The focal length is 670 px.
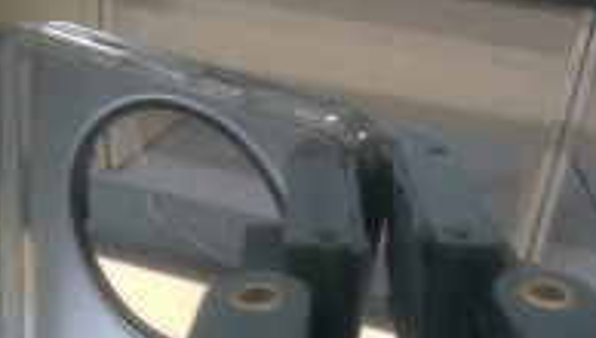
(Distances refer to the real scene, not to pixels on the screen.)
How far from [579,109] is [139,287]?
126.4 centimetres

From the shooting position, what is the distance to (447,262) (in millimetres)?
76

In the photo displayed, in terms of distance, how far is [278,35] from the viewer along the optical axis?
5.508ft

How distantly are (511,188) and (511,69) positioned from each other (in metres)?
0.637

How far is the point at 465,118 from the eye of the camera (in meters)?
1.619

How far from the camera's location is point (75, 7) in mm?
1788

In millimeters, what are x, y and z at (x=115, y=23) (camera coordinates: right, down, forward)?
(-489, -392, 1786)

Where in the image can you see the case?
(38, 238)

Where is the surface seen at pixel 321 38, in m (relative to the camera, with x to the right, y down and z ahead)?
(0.058, -0.324, 1.650)

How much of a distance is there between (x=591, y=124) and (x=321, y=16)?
0.678 metres

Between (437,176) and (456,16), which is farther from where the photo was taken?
(456,16)

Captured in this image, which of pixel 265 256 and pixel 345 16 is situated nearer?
pixel 265 256

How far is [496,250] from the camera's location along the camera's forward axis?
0.076 m

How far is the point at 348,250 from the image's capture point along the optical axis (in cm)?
7.8

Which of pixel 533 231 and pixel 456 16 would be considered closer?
pixel 456 16

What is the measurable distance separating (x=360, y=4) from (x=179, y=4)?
474mm

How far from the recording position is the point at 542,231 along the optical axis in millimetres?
1668

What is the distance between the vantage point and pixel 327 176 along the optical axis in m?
0.094
